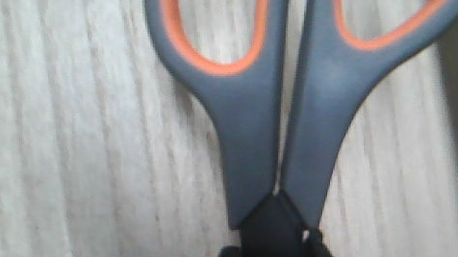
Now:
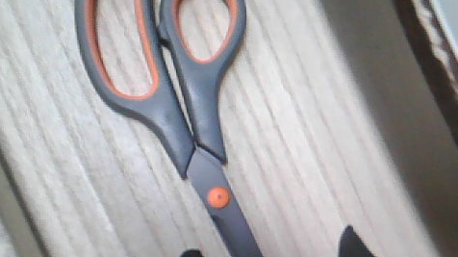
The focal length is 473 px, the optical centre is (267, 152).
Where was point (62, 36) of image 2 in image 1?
[89, 8]
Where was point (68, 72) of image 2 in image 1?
[83, 60]
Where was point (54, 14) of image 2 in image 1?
out of view
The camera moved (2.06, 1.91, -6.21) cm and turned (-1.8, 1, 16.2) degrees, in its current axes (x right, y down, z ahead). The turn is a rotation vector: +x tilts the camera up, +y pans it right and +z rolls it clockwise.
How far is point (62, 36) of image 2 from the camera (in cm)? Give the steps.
In image 1: (89, 8)
Lens distortion: small
Corrected for the turn = (89, 8) rotated by (1.8, -1, -16.2) degrees = (42, 48)
Shift in x = 42 - 62 = -20 px
Pixels from centre = 42 - 267 = -225 px
Depth = (focal length · move right - pixels from centre · move ahead) / shift = (473 · 2.06 - (-225) · (-6.21)) / (-20) = (974.38 - 1397.25) / (-20) = -422.87 / (-20) = 21.1 cm
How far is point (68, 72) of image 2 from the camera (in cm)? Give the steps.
In image 1: (83, 60)
Lens distortion: small
Corrected for the turn = (83, 60) rotated by (1.8, -1, -16.2) degrees = (52, 101)
Shift in y = 101 - 72 = 29 px
Pixels from centre = 101 - 152 = -51 px
Depth = (focal length · move down - pixels from centre · move ahead) / shift = (473 · 1.91 - (-51) · (-6.21)) / 29 = (903.43 - 316.71) / 29 = 586.72 / 29 = 20.2 cm
